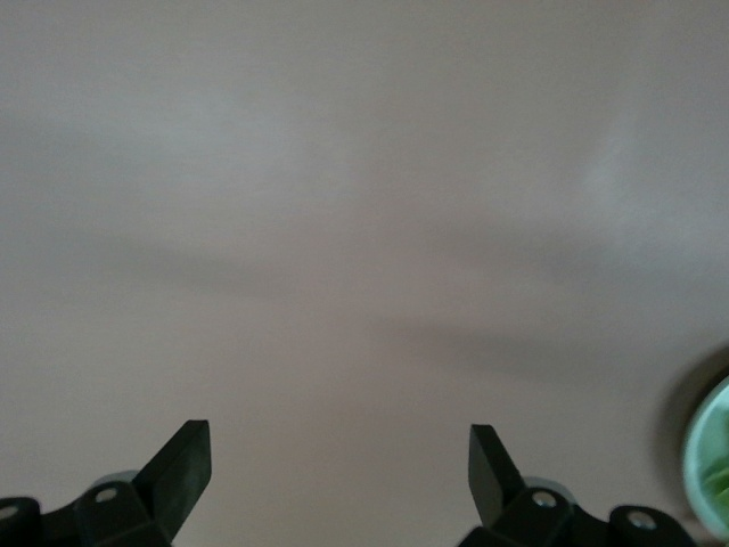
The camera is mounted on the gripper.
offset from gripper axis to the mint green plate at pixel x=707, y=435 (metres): 0.305 to the right / 0.093 down
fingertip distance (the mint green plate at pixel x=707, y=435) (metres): 0.381
